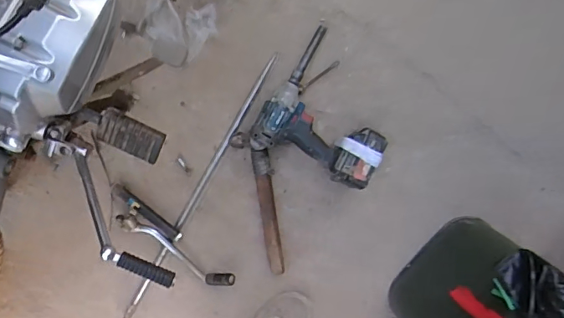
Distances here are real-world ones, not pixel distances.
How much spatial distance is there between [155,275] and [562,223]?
0.920 metres

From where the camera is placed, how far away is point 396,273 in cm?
107.8

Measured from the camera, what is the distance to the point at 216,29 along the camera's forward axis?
964 mm

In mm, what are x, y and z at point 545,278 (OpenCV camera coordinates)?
(370, 168, 673)

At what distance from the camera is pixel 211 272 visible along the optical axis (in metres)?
1.052

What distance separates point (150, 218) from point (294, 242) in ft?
1.040

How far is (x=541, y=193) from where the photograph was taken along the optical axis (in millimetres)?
1059

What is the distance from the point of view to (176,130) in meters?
1.031

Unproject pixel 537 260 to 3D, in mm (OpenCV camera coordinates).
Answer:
(364, 145, 682)

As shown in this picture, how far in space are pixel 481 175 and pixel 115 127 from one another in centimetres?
78.4

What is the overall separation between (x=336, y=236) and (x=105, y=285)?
21.06 inches

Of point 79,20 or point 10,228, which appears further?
point 10,228

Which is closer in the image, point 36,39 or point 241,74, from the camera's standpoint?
point 36,39

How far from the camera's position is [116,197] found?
103.8cm

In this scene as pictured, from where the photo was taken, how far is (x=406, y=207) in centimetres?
106.2

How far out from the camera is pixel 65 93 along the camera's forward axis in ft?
1.886

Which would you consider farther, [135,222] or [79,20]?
[135,222]

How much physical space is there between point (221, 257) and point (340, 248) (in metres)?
0.266

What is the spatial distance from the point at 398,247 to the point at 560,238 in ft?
1.143

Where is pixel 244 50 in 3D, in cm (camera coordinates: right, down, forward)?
(-7.7, -22.3, 98.6)

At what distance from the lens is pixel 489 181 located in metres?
1.061
